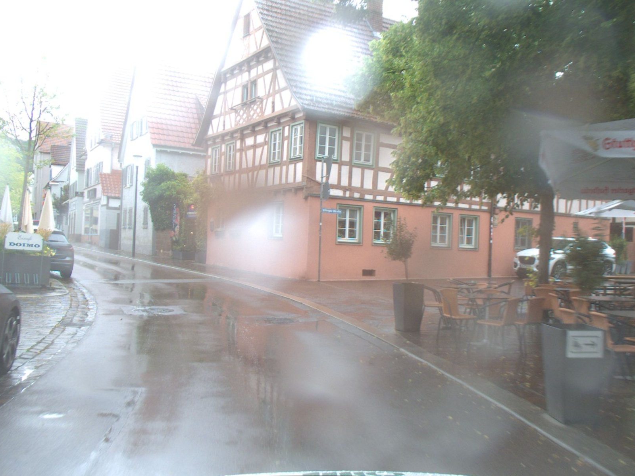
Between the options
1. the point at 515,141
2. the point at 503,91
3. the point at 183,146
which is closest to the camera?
the point at 503,91

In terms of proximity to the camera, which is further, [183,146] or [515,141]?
[183,146]

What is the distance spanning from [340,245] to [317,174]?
2424mm

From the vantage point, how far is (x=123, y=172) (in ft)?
136

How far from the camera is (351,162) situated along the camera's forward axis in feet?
72.9

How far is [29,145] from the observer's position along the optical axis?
16.5 meters

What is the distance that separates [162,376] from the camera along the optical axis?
7010 millimetres

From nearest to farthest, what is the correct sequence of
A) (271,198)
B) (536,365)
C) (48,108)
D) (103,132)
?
(536,365) → (48,108) → (271,198) → (103,132)

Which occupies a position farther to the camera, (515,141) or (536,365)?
(515,141)

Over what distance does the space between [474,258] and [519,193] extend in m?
12.6

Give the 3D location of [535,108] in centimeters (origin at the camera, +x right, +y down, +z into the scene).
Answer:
(404, -229, 1185)

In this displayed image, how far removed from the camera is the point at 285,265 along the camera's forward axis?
22.7 meters

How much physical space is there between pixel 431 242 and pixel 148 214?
60.6 ft

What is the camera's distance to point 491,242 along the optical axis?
84.0 feet

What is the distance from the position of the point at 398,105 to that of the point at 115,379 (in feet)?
28.3

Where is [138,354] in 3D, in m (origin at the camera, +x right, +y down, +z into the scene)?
(-2.28, 1.42, 8.17)

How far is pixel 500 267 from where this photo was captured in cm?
2607

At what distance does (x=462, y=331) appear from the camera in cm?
980

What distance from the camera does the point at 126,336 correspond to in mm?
9595

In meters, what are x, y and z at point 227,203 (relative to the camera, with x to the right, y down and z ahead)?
(-3.81, -1.40, 27.07)

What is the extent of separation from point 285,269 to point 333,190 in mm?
3197

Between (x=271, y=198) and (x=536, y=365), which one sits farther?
(x=271, y=198)

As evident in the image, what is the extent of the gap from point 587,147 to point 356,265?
16.0 meters
